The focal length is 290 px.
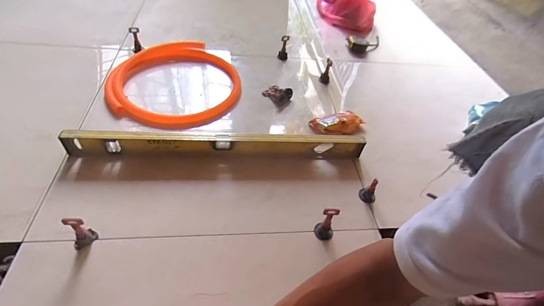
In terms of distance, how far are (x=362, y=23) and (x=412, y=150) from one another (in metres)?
0.621

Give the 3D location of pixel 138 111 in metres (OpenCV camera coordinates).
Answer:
(-0.305, -0.096, 0.661)

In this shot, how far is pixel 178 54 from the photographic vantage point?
2.815ft

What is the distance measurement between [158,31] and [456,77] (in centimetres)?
102.6

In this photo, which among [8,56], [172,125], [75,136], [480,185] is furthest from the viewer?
[8,56]

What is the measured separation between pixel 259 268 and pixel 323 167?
26.1cm

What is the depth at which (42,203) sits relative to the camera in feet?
1.642

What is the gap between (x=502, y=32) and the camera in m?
1.458

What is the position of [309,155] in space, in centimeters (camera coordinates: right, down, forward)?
(8.4, 0.7, 64.5)

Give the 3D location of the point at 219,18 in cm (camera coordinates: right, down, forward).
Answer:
(-19.6, -49.9, 107.3)

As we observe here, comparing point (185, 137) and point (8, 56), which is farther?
point (8, 56)

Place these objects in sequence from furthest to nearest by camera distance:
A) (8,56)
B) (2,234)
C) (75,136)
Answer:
(8,56) → (75,136) → (2,234)

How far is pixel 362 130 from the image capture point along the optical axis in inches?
28.67

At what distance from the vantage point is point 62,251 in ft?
1.483

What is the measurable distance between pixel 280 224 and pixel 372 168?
0.868 ft

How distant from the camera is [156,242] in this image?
0.477 m

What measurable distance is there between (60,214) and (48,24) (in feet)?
3.125

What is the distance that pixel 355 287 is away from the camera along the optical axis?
326 millimetres

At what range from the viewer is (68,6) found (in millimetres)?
1112

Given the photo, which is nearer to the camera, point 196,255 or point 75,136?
point 196,255

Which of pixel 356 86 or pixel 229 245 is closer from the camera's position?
pixel 229 245

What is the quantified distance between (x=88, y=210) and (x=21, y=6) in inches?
41.77

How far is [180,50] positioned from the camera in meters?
0.857
